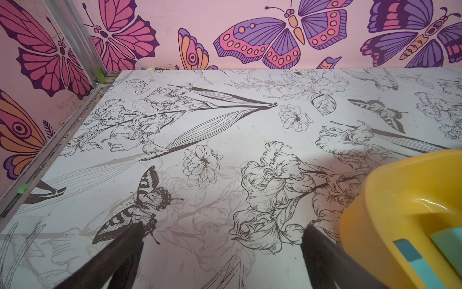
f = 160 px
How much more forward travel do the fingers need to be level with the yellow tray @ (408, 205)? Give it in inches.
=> Around 2.7 in
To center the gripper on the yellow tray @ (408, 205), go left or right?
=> Right
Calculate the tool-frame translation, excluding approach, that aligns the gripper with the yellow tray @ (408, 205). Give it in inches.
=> Right: 8.1 in / down: 2.1 in
